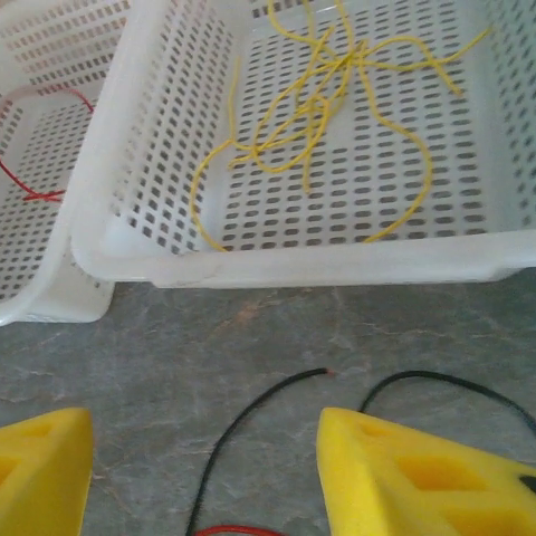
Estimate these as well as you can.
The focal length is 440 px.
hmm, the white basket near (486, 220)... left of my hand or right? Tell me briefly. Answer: Confirmed: right.
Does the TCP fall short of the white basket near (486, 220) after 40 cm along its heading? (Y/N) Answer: N
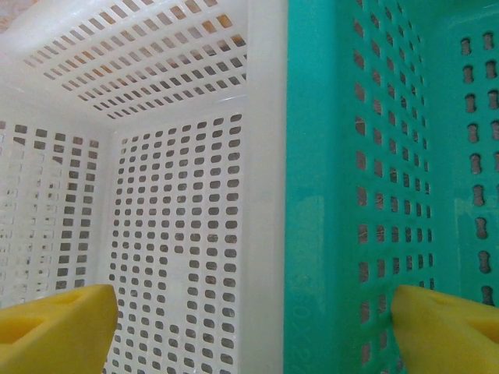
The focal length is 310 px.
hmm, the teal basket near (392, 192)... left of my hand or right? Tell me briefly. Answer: Confirmed: right.
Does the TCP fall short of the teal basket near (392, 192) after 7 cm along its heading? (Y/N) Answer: N
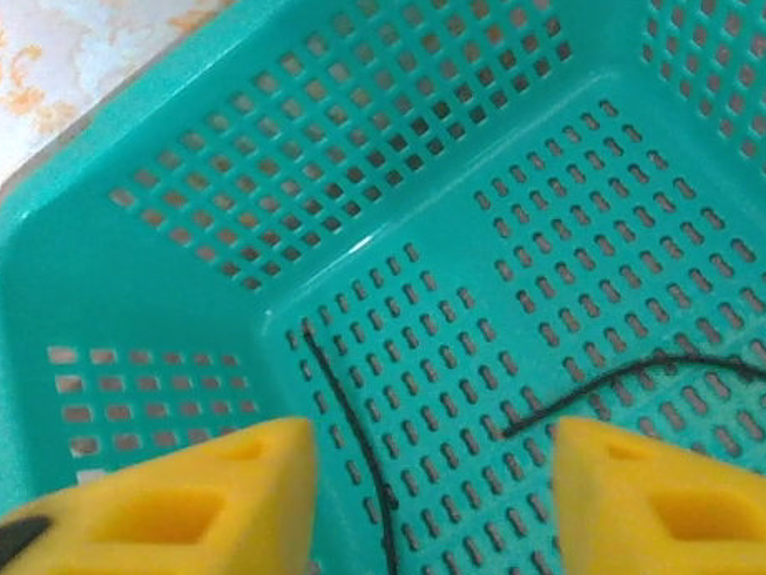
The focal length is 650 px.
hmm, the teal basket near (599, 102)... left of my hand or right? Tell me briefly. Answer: Confirmed: right.
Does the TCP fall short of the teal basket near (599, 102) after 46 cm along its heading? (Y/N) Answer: N
